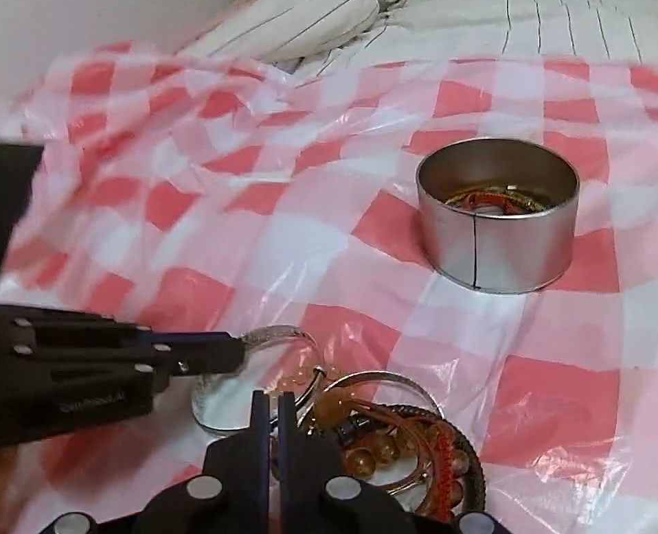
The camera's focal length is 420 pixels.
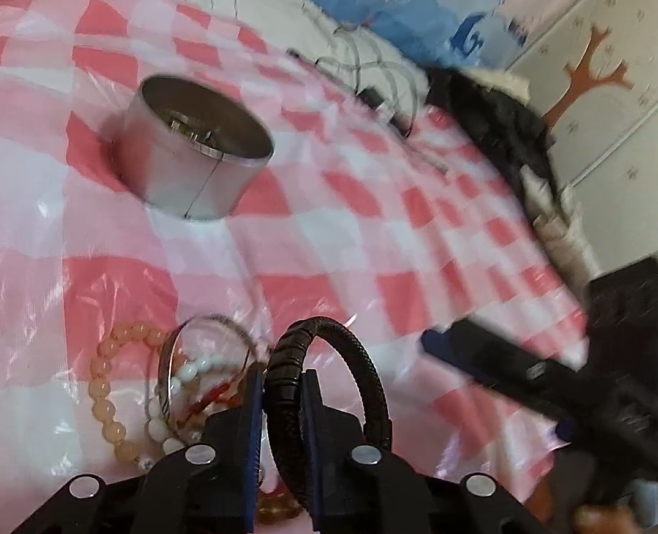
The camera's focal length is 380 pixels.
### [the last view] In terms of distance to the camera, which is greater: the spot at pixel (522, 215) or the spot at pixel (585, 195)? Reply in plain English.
Ranking the spot at pixel (522, 215) and the spot at pixel (585, 195) by depth, the farther comes out as the spot at pixel (585, 195).

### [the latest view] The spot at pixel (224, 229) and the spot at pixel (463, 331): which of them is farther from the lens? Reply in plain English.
Between the spot at pixel (224, 229) and the spot at pixel (463, 331), the one lying at greater depth is the spot at pixel (224, 229).

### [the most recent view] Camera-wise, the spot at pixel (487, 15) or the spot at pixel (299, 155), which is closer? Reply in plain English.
Depth-wise, of the spot at pixel (487, 15) and the spot at pixel (299, 155), the nearer is the spot at pixel (299, 155).

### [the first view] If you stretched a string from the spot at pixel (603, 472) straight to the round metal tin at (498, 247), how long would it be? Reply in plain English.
Between the spot at pixel (603, 472) and the round metal tin at (498, 247), the distance is 4.7 inches.

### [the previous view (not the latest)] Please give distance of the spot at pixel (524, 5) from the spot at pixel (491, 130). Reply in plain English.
A straight line from the spot at pixel (524, 5) to the spot at pixel (491, 130) would be 19.9 inches long.

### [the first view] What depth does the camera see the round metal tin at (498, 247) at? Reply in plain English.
From the lens, the round metal tin at (498, 247) is about 8.1 inches away.

